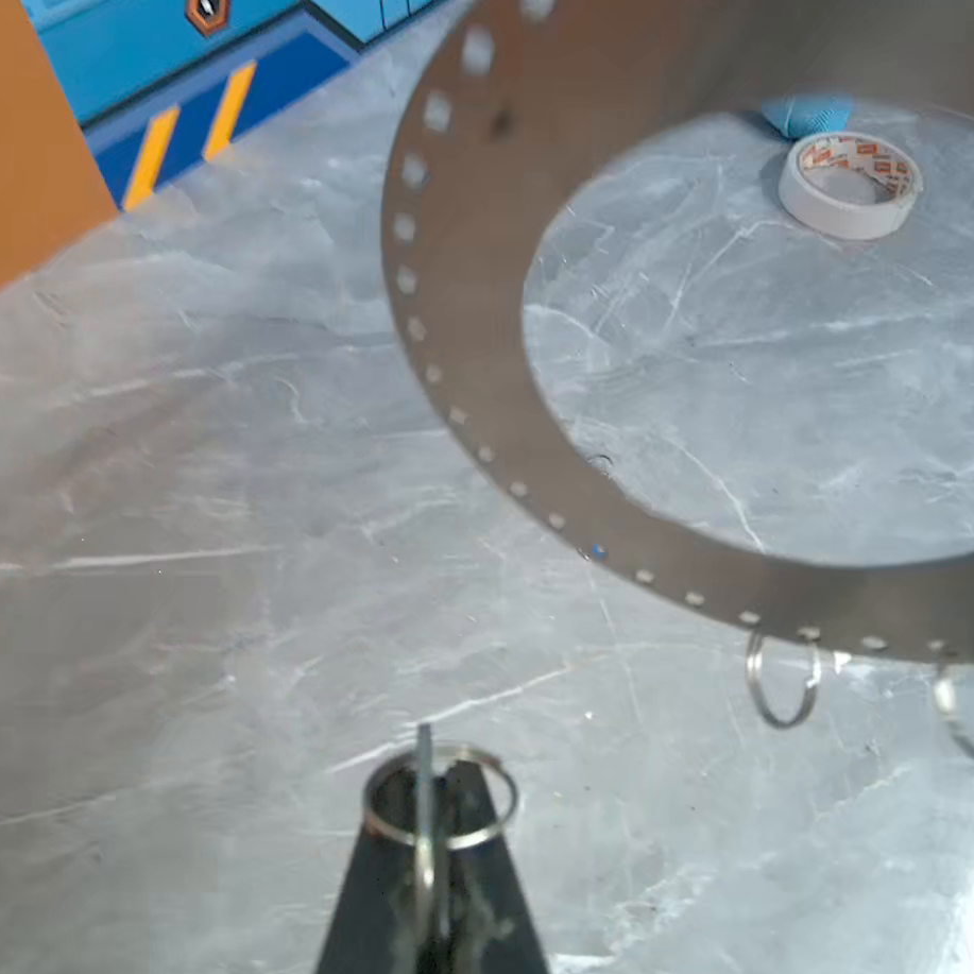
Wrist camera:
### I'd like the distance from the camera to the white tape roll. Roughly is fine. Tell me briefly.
The white tape roll has a depth from the camera of 55 cm.

